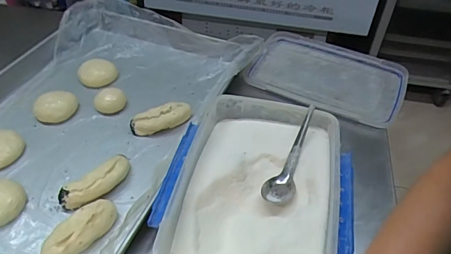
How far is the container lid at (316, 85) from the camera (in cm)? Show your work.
Edges: (259, 54), (403, 102)
Actual span across the view ≈ 32.9 cm
Span in pixels = √((403 − 259)² + (102 − 54)²) = 152 px
Focal length ≈ 390 px
Depth = focal length × actual span ÷ span in pixels = 390 × 32.9 ÷ 152 = 84.4 cm
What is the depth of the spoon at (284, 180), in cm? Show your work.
Edges: (314, 107), (262, 197)
Actual span across the view ≈ 15.3 cm
Span in pixels = √((314 − 262)² + (197 − 107)²) = 104 px
Depth = focal length × actual span ÷ span in pixels = 390 × 15.3 ÷ 104 = 57.4 cm
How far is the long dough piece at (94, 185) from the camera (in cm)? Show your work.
Edges: (59, 203), (129, 161)
Actual span across the view ≈ 12.5 cm
Span in pixels = √((129 − 59)² + (203 − 161)²) = 82 px
Depth = focal length × actual span ÷ span in pixels = 390 × 12.5 ÷ 82 = 59.5 cm
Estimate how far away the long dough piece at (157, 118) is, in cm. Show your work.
Edges: (131, 128), (190, 107)
Actual span across the view ≈ 11.4 cm
Span in pixels = √((190 − 131)² + (128 − 107)²) = 63 px
Depth = focal length × actual span ÷ span in pixels = 390 × 11.4 ÷ 63 = 70.6 cm
